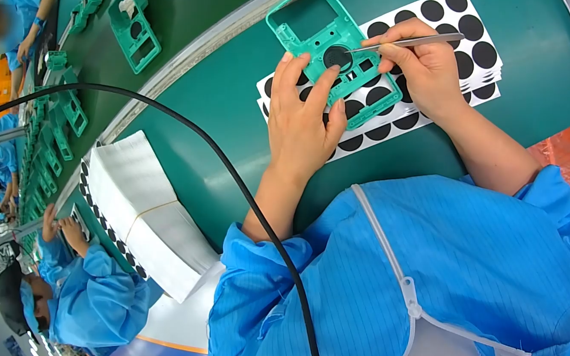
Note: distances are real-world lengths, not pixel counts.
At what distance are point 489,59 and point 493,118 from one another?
75 mm

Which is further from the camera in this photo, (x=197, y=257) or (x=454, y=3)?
(x=197, y=257)

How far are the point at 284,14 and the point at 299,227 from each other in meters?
0.300

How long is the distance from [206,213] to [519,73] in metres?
0.533

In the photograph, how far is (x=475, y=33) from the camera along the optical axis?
21.8cm

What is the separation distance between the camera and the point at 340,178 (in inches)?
13.74

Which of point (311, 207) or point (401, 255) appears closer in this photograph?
point (401, 255)

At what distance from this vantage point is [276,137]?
1.016 ft

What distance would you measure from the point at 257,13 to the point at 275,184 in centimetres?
23.6

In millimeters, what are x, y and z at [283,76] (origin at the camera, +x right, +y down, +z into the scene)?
(-3, -106, 265)

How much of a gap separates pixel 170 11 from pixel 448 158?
509 millimetres

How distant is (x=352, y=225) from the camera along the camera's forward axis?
22.6cm

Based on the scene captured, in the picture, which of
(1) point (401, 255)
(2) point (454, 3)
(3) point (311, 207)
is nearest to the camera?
(1) point (401, 255)

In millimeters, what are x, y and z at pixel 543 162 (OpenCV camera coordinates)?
(707, -31, 466)

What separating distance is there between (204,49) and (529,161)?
1.531 feet

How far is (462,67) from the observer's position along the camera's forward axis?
0.238 metres

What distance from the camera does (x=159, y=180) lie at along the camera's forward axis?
440 mm

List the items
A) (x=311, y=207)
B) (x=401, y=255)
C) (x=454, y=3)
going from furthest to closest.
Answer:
(x=311, y=207), (x=454, y=3), (x=401, y=255)

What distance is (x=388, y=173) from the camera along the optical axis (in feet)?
1.067

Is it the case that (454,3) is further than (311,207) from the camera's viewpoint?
No

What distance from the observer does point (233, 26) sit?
33.5 centimetres

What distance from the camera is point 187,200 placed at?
0.463 meters

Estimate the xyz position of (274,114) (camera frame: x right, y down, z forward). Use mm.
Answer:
(-12, -72, 296)
